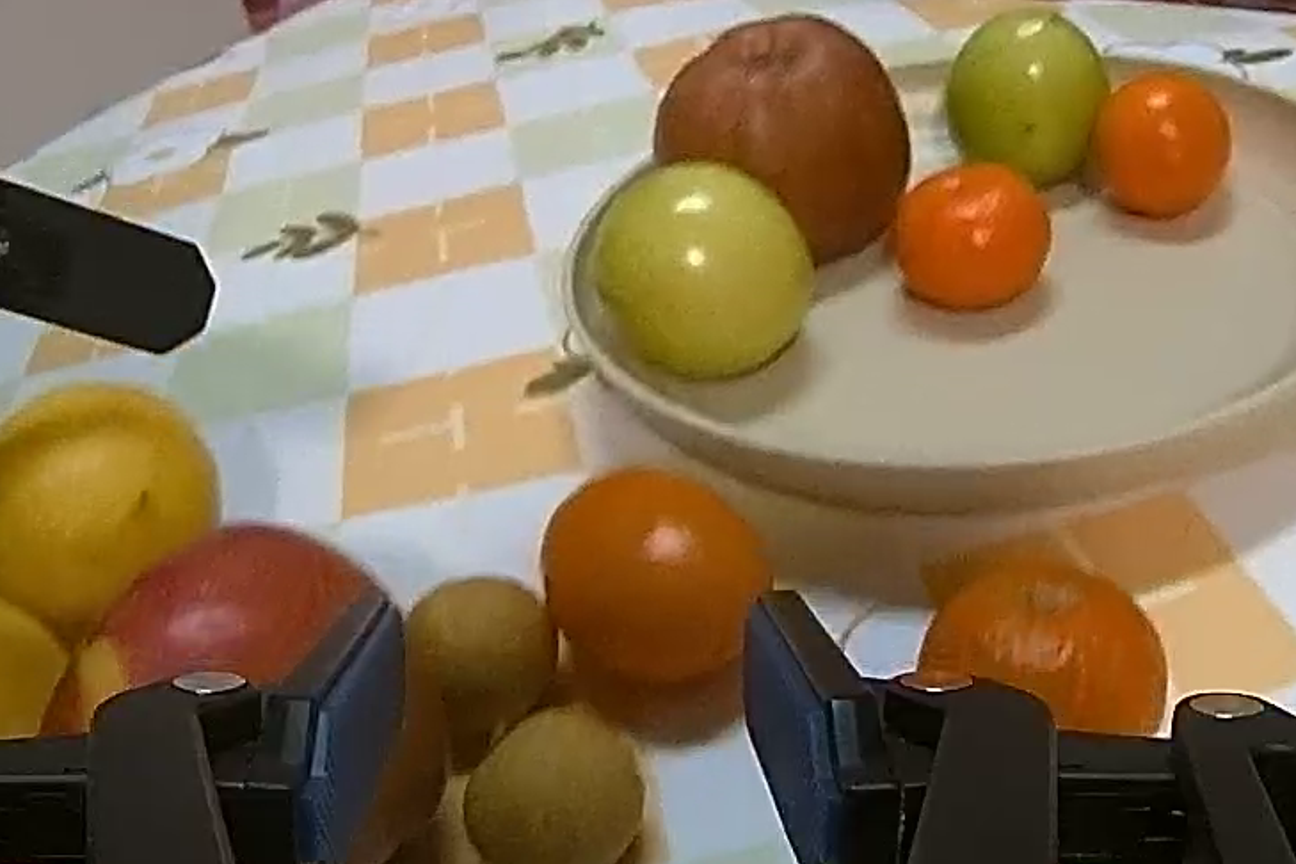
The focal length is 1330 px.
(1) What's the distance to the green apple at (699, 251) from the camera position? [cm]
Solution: Maybe 27.8 cm.
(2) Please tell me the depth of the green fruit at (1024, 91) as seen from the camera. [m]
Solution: Somewhere near 0.324 m.
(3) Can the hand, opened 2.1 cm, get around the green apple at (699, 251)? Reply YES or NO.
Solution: NO.
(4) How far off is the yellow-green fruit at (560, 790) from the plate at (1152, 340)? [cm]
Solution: About 16.9 cm, straight-line.
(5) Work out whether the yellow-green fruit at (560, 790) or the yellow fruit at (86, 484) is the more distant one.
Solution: That's the yellow fruit.
